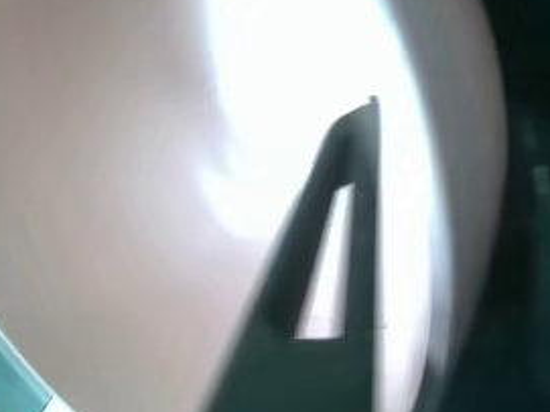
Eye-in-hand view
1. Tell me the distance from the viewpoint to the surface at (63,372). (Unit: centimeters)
~17.2 cm
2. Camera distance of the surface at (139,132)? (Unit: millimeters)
~181 mm
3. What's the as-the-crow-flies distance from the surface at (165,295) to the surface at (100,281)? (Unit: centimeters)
~1.7 cm
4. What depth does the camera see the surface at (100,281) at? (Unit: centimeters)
~17.9 cm
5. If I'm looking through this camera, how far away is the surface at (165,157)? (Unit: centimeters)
~18.1 cm
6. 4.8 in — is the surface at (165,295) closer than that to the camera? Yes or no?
no
